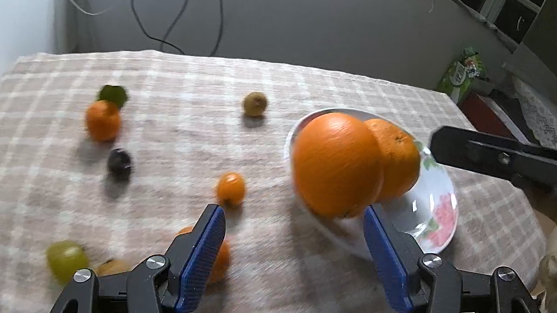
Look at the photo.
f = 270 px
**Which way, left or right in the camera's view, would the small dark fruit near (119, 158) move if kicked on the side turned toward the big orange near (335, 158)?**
left

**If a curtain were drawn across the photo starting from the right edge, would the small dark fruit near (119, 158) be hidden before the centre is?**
no

